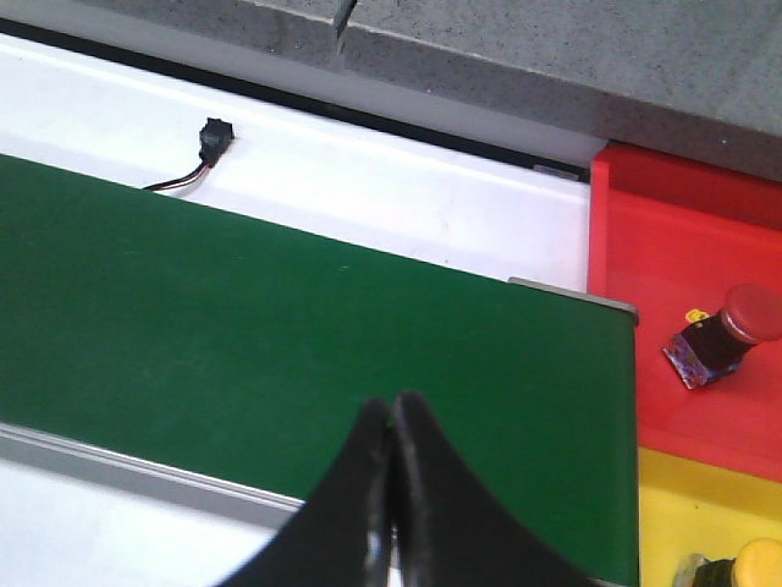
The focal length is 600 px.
If the gripper stays where it is, which is farther from its fingertips, the yellow button at (x=759, y=561) or the red button at (x=753, y=306)? the red button
Which item is closer to the fingertips of the robot's gripper, the yellow tray at (x=701, y=508) or the small black connector at (x=215, y=135)? the yellow tray
Is the red tray at (x=682, y=231) to the left or right of the small black connector at (x=215, y=135) in the image? right
Which way in the image, up or down, should the robot move the yellow tray at (x=701, y=508) to put it at the red tray at (x=682, y=231)? up
depth check: moving the red tray at (x=682, y=231) to the yellow button at (x=759, y=561), does it go closer to the camera or farther from it? closer
